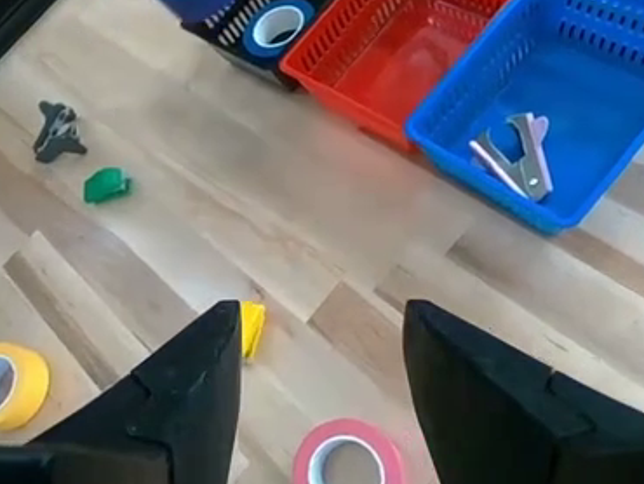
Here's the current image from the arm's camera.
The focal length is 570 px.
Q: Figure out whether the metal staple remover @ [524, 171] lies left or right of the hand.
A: Right
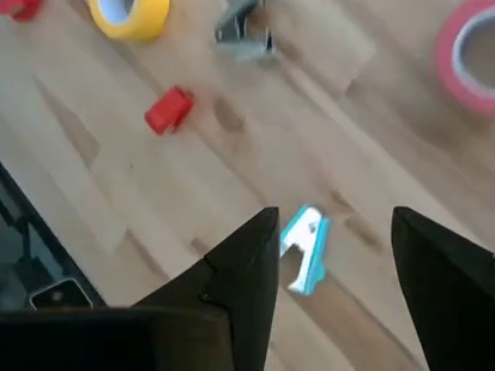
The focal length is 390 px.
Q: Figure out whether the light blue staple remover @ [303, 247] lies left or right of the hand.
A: Left
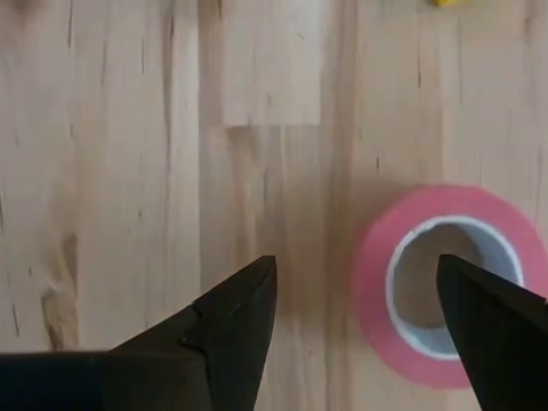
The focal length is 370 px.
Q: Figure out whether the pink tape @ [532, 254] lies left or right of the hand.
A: Right
